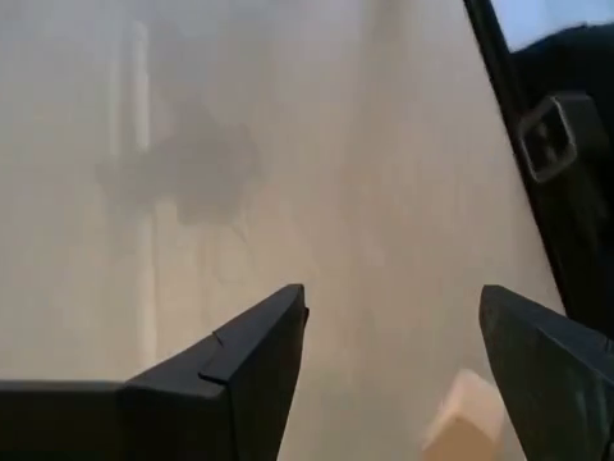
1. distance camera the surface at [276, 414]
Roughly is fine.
8 centimeters
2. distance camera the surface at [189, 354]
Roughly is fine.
7 centimeters
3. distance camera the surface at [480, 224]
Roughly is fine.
28 centimeters
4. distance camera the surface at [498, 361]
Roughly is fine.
9 centimeters
